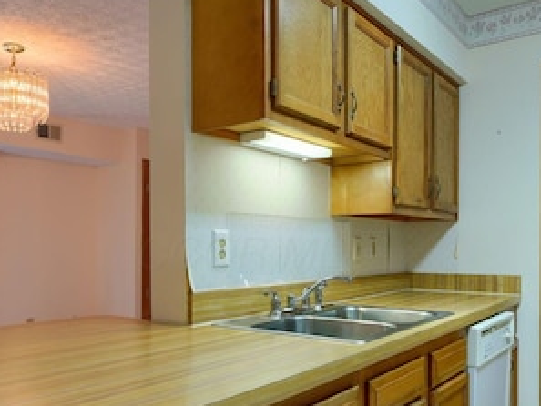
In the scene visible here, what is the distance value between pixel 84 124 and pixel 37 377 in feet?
15.0

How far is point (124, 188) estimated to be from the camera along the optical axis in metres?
5.48

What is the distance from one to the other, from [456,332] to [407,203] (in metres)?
0.65

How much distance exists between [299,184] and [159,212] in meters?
0.70

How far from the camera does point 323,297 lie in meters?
2.16

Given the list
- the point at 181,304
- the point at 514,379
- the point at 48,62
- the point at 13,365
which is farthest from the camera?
the point at 48,62

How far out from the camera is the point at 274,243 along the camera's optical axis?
198cm

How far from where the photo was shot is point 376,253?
108 inches

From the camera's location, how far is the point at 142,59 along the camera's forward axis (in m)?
3.44

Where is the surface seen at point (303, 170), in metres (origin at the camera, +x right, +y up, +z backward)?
(0.13, 0.13, -2.20)

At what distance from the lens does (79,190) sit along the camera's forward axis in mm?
5564

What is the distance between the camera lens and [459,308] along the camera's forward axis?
2.13 m

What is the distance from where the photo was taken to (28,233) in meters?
5.08

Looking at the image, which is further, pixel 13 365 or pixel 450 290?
pixel 450 290

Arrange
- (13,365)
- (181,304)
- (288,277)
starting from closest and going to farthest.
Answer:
(13,365) < (181,304) < (288,277)

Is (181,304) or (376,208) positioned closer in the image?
(181,304)

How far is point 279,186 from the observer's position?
2036mm

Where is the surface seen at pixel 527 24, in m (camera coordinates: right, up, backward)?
(1.26, 0.86, -2.73)

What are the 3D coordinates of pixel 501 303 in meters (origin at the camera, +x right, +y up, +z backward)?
(1.02, -0.45, -2.32)

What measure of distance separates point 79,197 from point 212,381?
503 centimetres

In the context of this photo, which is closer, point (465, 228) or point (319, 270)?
point (319, 270)

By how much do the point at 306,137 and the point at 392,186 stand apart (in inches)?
23.9

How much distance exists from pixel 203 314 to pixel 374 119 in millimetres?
1005
